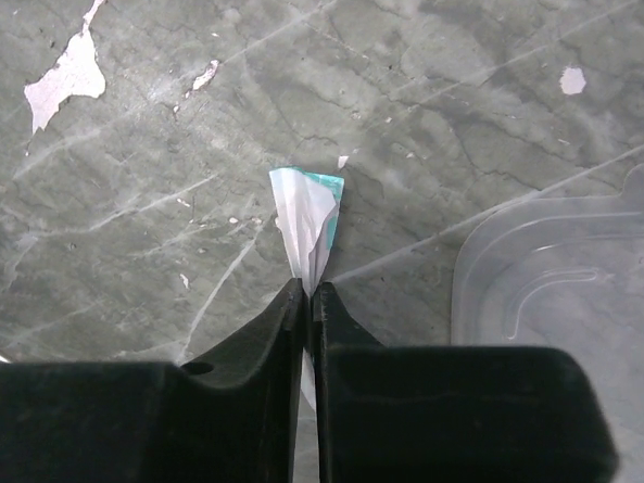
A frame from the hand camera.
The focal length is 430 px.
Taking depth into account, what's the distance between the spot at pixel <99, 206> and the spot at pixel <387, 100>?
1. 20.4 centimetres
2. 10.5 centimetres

2

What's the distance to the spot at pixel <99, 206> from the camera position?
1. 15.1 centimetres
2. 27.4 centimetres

1

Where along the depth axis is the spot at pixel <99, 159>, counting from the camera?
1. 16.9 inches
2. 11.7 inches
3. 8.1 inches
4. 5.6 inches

4

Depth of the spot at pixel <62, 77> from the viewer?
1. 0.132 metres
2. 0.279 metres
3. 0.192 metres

1

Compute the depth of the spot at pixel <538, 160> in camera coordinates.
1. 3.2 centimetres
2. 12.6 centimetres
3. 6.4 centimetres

2

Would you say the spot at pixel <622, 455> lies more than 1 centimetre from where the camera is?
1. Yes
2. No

1

